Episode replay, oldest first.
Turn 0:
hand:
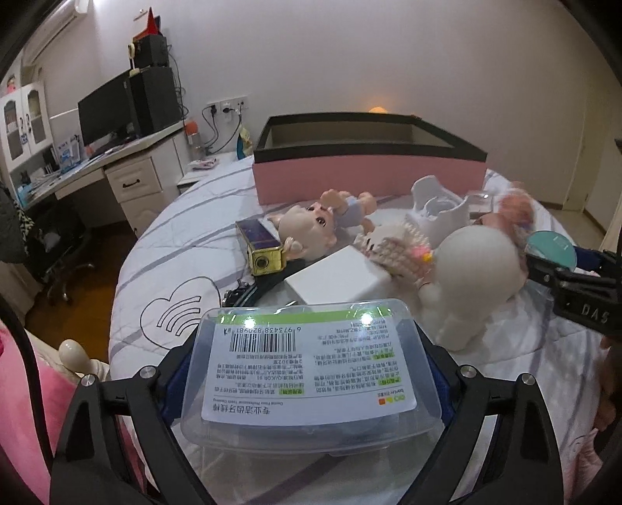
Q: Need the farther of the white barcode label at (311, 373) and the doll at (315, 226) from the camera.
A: Farther: the doll
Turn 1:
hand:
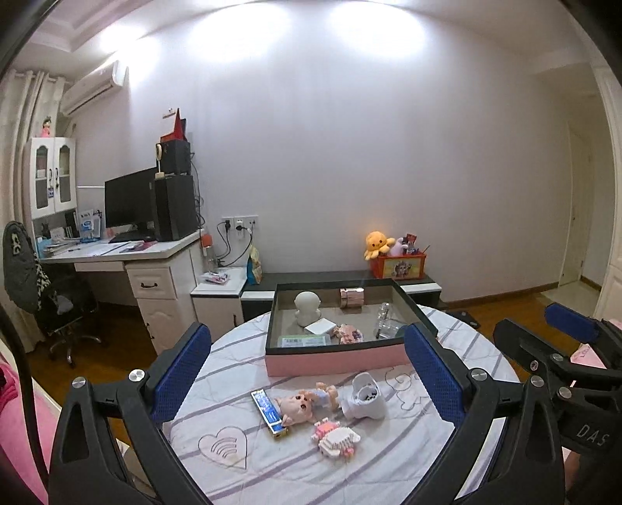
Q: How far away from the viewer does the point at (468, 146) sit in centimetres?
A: I'd estimate 131.1 cm.
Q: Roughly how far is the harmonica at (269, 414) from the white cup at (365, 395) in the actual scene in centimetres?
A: 12.1 cm
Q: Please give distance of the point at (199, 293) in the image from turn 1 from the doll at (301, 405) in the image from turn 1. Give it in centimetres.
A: Somewhere around 110.7 cm.
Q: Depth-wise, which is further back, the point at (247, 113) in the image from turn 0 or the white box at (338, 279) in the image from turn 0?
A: The point at (247, 113) in the image from turn 0, by depth.
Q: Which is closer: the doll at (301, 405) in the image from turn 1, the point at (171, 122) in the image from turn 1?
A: The doll at (301, 405) in the image from turn 1 is the nearer one.
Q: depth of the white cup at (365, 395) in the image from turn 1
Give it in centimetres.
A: Its depth is about 25.7 cm.
